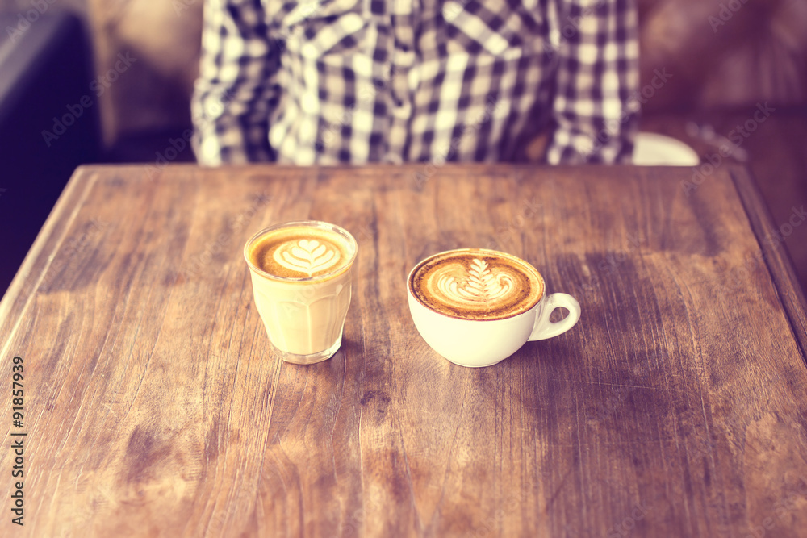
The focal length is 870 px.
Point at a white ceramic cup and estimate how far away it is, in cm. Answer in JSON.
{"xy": [489, 331], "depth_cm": 60.8}
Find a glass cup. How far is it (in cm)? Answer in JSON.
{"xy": [303, 286], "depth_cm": 61.8}
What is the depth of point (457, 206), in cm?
84.9
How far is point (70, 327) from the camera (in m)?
0.691
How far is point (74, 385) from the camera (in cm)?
63.9
